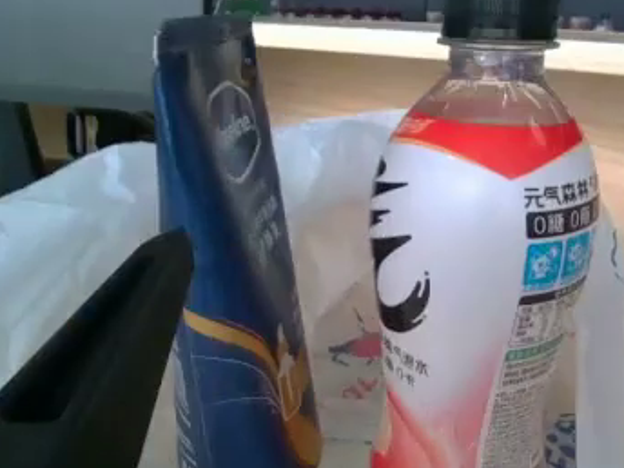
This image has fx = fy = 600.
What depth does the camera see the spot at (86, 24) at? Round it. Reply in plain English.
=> Looking through the camera, the spot at (86, 24) is about 54 centimetres away.
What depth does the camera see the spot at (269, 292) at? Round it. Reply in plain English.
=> Looking through the camera, the spot at (269, 292) is about 22 centimetres away.
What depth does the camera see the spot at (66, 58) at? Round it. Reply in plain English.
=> Looking through the camera, the spot at (66, 58) is about 55 centimetres away.
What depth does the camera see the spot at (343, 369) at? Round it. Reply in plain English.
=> Looking through the camera, the spot at (343, 369) is about 35 centimetres away.
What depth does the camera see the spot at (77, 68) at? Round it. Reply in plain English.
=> Looking through the camera, the spot at (77, 68) is about 55 centimetres away.
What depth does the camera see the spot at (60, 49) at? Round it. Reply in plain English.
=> Looking through the camera, the spot at (60, 49) is about 56 centimetres away.
